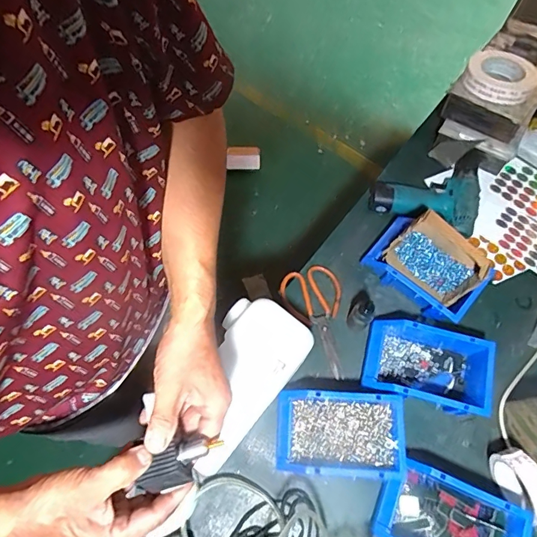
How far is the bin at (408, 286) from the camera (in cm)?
71.2
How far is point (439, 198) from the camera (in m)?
0.794
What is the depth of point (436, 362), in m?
0.627
